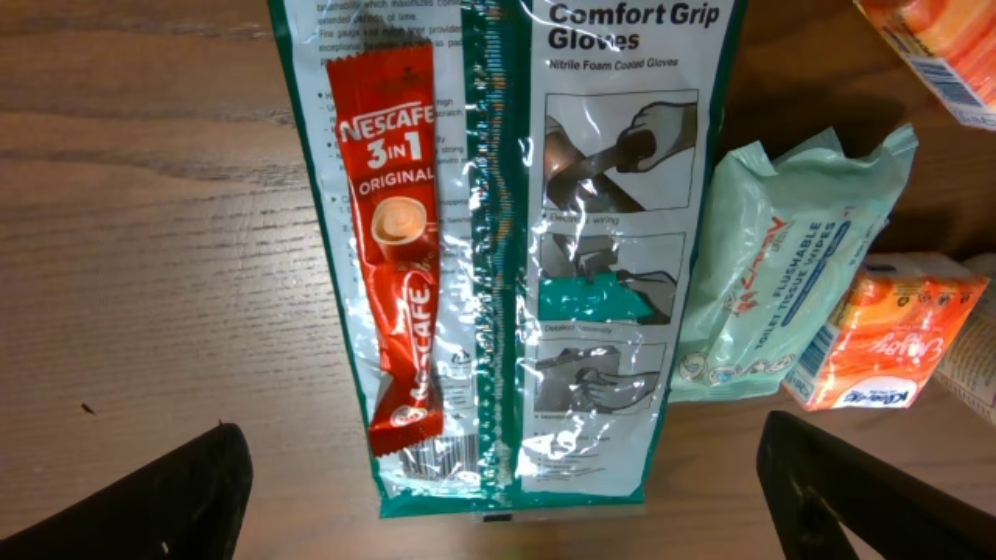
Input: So if I just push forward from here, do I pass within 5 cm of the pale green wipes pack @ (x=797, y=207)? Write 1 for yes and 0 for no.
Output: 0
Input: Compute the distance from the fingertips to the packet @ (x=873, y=355). [cm] Number only.
Output: 20.4
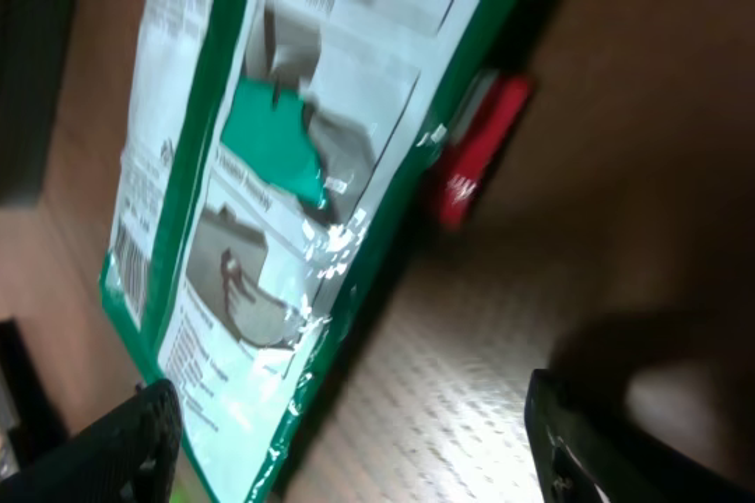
Input: So if I just push forward from here, do I pass within 3.9 cm of the barcode @ (x=132, y=260)? Write 1 for yes and 0 for no.
Output: 0
